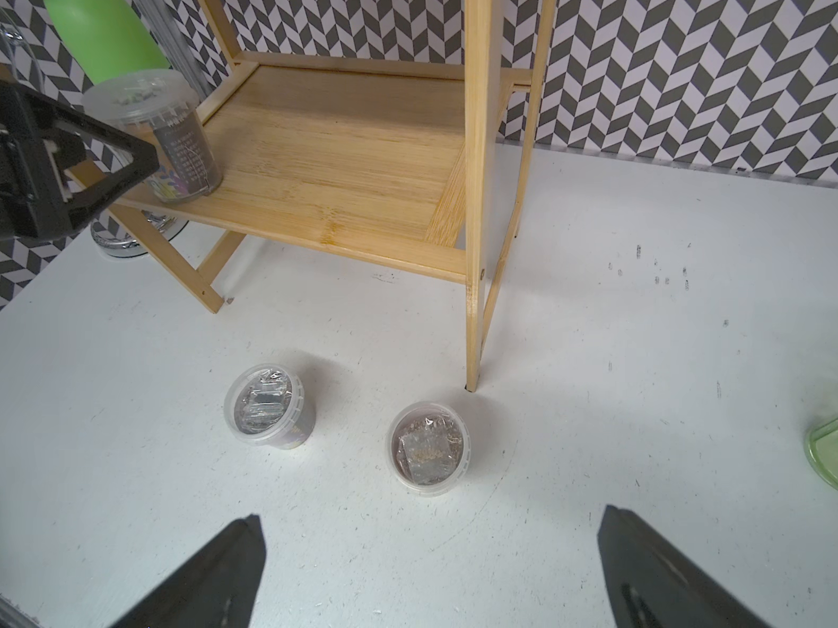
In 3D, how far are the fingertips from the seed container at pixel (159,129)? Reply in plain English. The seed container at pixel (159,129) sits 0.292m from the gripper's fingertips.
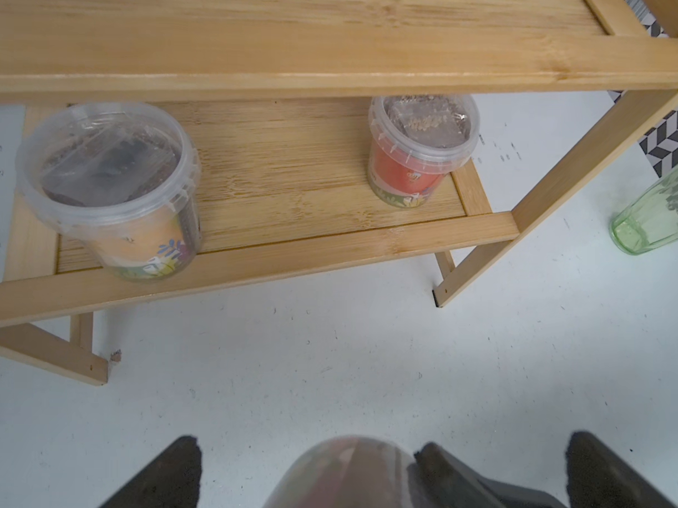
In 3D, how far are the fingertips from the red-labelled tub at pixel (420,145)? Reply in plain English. The red-labelled tub at pixel (420,145) sits 0.163m from the gripper's fingertips.
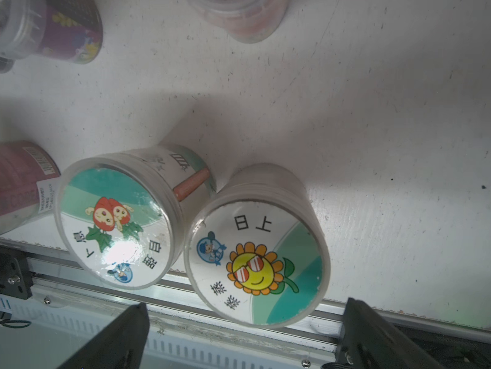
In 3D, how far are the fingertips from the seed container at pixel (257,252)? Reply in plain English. The seed container at pixel (257,252) sits 0.027m from the gripper's fingertips.
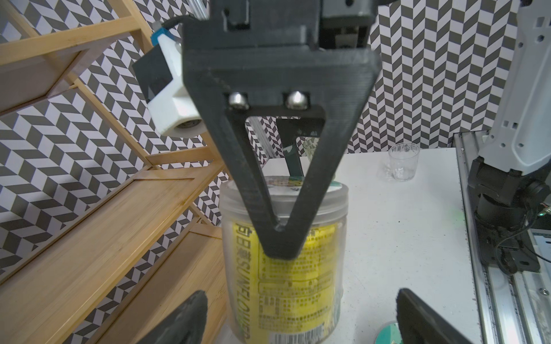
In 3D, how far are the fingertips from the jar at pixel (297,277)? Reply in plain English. The jar at pixel (297,277) sits 0.007m from the gripper's fingertips.
